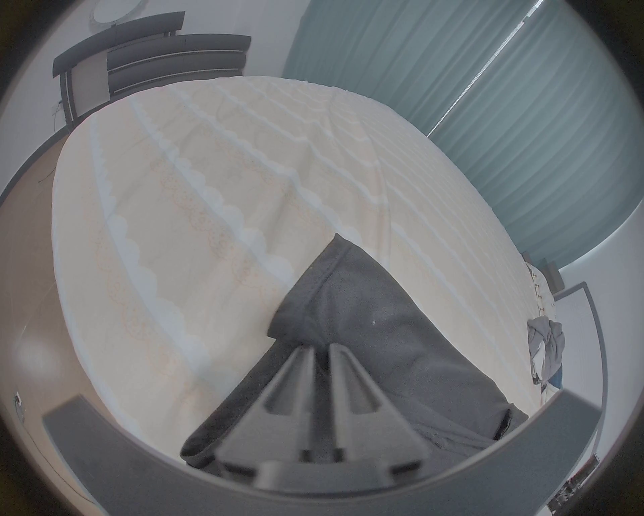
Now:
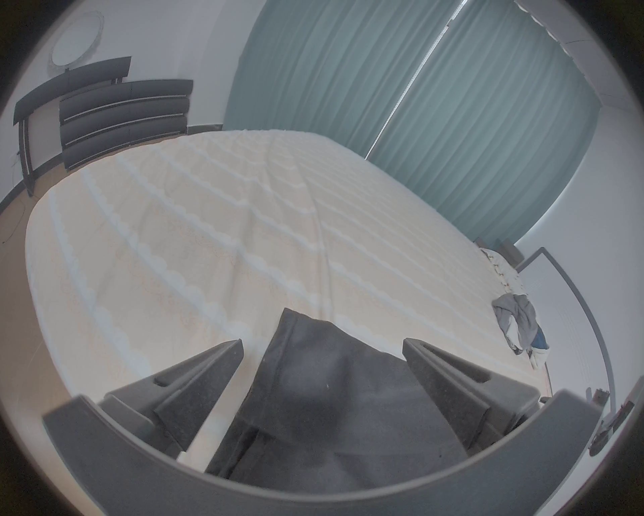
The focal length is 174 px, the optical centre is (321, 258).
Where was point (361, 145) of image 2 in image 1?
[423, 123]
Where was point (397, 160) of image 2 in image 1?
[459, 146]
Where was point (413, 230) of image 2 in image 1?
[471, 219]
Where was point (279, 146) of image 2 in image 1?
[341, 102]
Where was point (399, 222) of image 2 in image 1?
[458, 206]
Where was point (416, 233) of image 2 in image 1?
[473, 223]
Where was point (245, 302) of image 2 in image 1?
[291, 236]
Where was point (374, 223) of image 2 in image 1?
[436, 198]
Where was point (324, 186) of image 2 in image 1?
[387, 147]
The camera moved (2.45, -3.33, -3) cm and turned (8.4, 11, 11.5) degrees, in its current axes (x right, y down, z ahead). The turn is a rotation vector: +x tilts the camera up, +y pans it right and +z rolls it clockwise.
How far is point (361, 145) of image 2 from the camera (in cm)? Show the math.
Same point in image 1: (423, 123)
Lens distortion: too large to triangulate
Depth by eye ~ 136.8 cm
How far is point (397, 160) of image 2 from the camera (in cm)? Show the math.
Same point in image 1: (459, 146)
Lens distortion: too large to triangulate
Depth by eye ~ 132.0 cm
